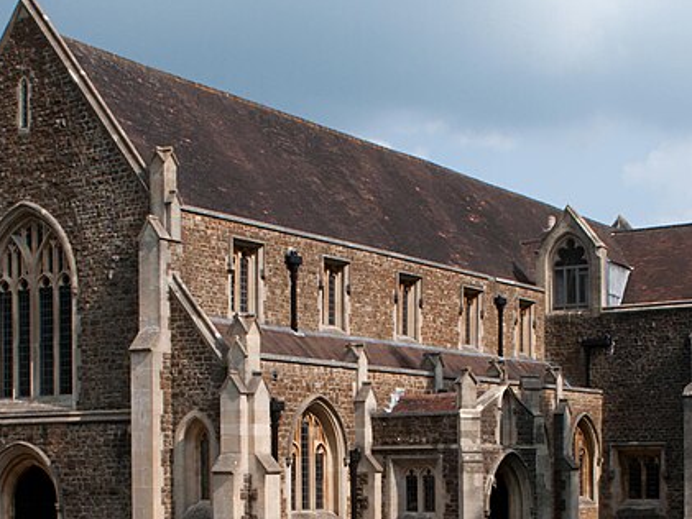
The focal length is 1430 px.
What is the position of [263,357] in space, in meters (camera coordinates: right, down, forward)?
(-1.71, 2.04, 29.87)

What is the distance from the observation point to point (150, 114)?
3368cm

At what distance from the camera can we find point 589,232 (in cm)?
4401

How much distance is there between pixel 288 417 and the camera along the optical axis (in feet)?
101

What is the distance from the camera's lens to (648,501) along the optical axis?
4202 cm

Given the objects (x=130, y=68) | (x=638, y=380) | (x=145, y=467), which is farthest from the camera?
(x=638, y=380)

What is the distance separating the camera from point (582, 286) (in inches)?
1752

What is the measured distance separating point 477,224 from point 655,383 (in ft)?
24.2

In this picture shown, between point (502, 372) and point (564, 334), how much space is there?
10.2 meters

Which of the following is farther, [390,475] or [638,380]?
[638,380]

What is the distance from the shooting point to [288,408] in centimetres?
3069

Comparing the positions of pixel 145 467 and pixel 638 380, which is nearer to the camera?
pixel 145 467

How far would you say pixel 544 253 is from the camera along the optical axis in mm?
44830

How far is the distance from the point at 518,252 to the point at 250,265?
1456 cm

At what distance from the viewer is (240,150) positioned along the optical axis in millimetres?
35643

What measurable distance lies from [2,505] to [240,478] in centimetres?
698

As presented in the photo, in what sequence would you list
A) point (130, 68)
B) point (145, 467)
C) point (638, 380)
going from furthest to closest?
point (638, 380), point (130, 68), point (145, 467)

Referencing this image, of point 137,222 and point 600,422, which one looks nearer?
point 137,222

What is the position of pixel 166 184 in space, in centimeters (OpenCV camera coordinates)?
(-378, -158, 3049)

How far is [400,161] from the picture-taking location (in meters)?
43.8

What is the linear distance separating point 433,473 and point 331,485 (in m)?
2.30

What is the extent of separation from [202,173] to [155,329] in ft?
15.0

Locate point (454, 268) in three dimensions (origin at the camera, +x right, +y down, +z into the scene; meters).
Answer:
(3.02, 0.25, 39.64)
